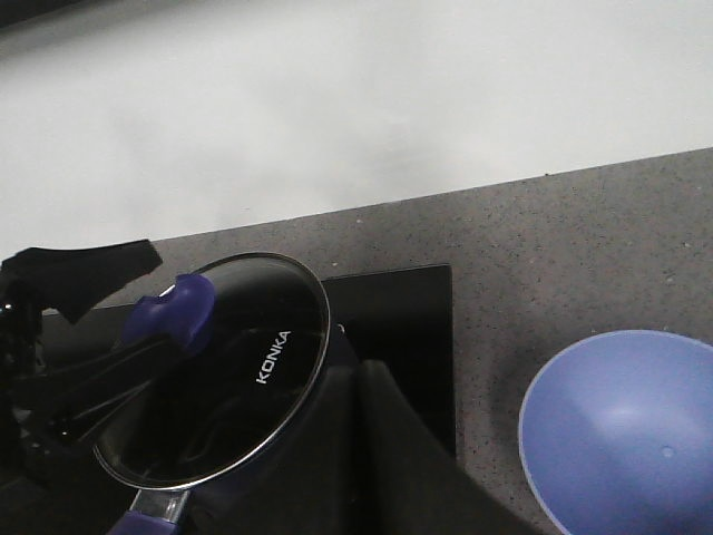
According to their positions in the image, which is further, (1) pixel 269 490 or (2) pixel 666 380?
(2) pixel 666 380

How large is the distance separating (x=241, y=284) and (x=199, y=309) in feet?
0.15

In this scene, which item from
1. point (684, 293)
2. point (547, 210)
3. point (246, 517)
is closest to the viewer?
point (246, 517)

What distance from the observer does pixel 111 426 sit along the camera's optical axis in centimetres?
34.2

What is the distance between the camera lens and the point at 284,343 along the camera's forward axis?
1.104 ft

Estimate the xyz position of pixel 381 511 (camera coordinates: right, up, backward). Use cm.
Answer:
(0.3, -3.3, -7.0)

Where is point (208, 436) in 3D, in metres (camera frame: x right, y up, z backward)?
(-0.086, -0.103, -0.312)

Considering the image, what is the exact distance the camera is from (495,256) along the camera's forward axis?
52.8 centimetres

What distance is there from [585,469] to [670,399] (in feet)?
0.26

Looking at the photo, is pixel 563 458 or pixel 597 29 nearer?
pixel 563 458

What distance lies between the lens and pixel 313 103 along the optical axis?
525 millimetres

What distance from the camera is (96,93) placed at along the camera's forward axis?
0.53 metres

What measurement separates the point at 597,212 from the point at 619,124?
9.2 centimetres

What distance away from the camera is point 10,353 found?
28.6cm

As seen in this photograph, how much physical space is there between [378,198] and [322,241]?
0.08 meters

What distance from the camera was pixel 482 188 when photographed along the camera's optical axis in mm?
589

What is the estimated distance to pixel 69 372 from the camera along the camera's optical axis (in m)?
0.29

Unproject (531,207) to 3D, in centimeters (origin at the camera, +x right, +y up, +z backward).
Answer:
(17.2, 4.8, -55.0)

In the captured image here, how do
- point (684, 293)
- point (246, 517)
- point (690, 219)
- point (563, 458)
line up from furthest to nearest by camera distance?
point (690, 219)
point (684, 293)
point (563, 458)
point (246, 517)

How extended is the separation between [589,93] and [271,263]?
0.34 meters

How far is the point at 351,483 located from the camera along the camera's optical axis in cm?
8.1

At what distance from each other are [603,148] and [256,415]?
44.3cm

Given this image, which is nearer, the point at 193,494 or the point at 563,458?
the point at 193,494
